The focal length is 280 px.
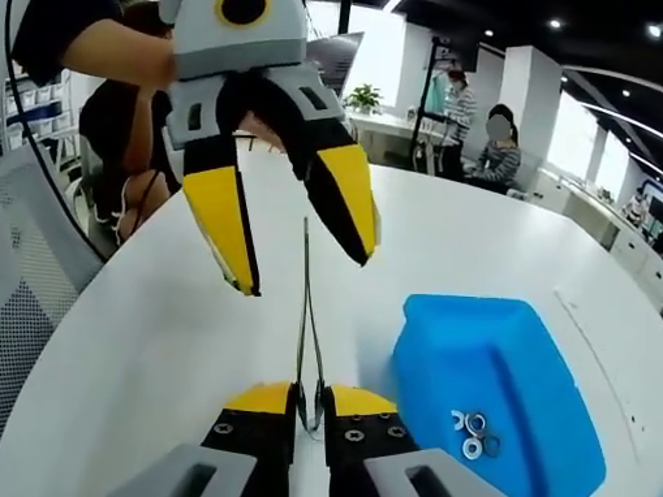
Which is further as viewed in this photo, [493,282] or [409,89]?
[409,89]

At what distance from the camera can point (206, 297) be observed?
0.694ft

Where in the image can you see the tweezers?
(306, 307)

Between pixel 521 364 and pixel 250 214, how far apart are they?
34.4 centimetres

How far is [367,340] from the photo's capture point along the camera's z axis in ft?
0.661

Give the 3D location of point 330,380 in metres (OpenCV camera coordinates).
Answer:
(0.000, 0.087, 0.167)

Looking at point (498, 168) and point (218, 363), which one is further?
point (498, 168)

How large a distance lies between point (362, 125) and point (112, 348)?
210.0 centimetres

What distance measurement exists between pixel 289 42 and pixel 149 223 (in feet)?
0.933

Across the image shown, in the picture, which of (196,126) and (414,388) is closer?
(196,126)

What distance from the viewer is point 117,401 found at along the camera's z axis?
0.375 ft

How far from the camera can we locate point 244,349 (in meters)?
0.177

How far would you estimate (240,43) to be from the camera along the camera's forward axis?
0.111 meters

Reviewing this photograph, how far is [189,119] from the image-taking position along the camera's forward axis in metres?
0.105

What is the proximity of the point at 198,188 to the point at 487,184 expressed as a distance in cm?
212.2

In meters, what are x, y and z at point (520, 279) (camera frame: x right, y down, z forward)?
(0.261, 0.039, 0.313)

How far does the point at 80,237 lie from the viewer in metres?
0.191

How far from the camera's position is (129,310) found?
0.179 meters
